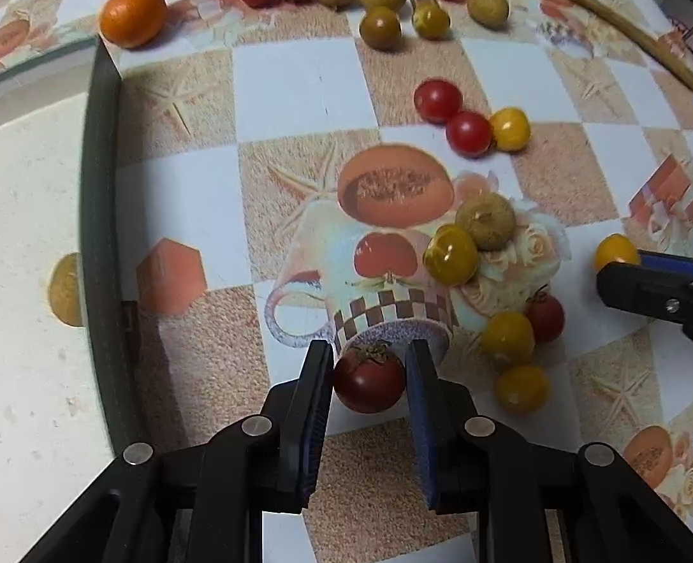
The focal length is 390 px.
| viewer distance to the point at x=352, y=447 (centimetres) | 14.4 |
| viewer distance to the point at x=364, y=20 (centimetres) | 17.0 |
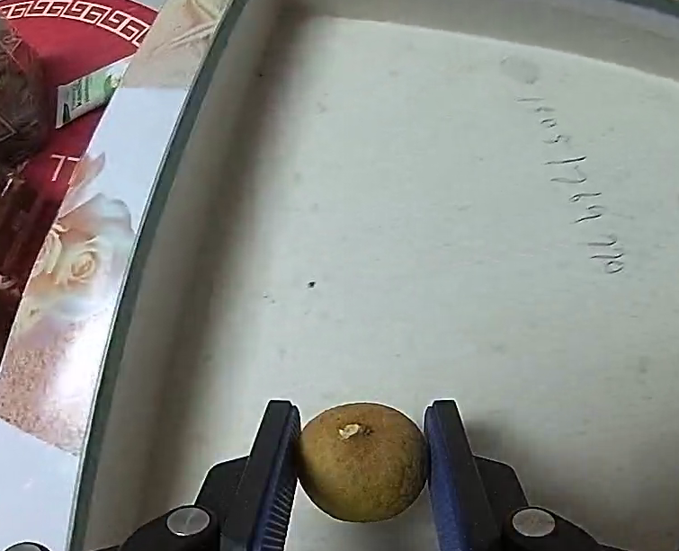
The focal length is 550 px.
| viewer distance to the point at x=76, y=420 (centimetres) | 15.3 |
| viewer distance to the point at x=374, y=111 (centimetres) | 17.1 |
